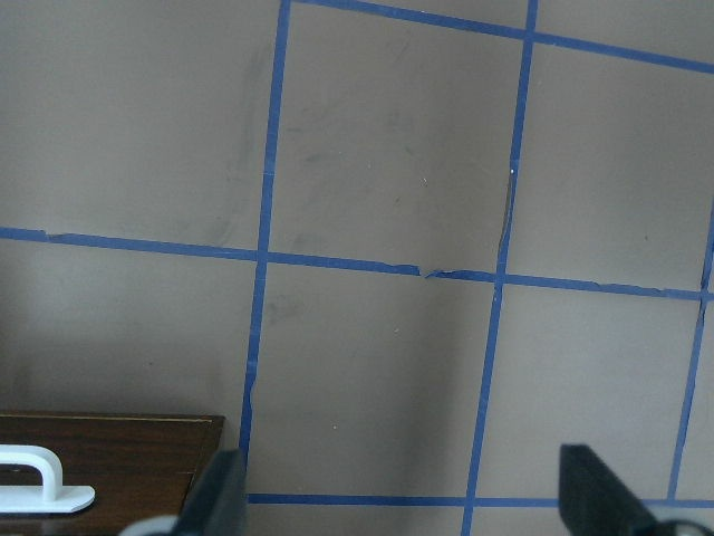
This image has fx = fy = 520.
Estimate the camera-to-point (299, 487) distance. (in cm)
~51.5 centimeters.
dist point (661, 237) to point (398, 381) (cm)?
~32.0 centimeters.
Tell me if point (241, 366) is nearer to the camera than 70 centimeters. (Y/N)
Y.
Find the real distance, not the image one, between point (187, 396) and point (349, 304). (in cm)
~17.6 centimeters.
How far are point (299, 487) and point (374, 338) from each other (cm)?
~16.6 centimeters.
